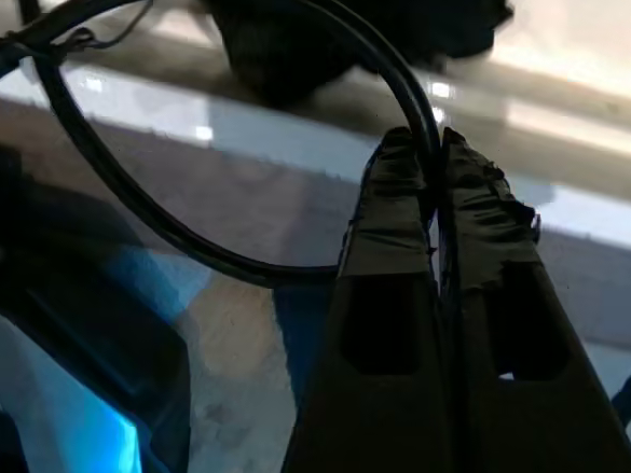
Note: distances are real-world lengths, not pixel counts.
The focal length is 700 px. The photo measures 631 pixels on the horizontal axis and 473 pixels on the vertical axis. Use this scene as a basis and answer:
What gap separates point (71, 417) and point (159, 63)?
371 millimetres

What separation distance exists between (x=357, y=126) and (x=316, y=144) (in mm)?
18

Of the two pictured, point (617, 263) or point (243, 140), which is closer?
point (243, 140)

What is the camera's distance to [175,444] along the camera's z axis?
28.66 inches

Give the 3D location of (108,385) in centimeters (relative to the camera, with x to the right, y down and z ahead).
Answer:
(-16.1, 11.5, 56.2)

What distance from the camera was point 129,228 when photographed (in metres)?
0.757

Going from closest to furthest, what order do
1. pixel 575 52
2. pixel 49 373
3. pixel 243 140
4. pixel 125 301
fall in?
1. pixel 243 140
2. pixel 575 52
3. pixel 49 373
4. pixel 125 301

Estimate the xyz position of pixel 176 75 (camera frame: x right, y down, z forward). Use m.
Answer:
(-0.052, -0.060, 0.259)

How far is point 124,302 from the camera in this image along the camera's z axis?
680 millimetres

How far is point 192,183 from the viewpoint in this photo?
0.723 metres

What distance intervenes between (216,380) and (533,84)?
60.1 centimetres

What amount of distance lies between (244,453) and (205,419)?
6.8 cm

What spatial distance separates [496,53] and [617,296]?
0.495 meters

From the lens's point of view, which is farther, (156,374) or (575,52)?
(156,374)

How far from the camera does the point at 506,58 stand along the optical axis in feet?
1.160

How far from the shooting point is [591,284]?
750mm

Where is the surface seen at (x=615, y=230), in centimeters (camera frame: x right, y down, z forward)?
(11.6, -0.3, 26.2)

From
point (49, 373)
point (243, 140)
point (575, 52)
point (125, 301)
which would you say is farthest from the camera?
point (125, 301)

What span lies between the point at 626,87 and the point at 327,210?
406mm

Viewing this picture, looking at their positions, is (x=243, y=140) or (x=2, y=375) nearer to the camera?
(x=243, y=140)

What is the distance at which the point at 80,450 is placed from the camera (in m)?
0.564

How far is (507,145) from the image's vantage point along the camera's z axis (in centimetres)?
28.1

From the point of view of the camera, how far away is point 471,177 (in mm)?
126
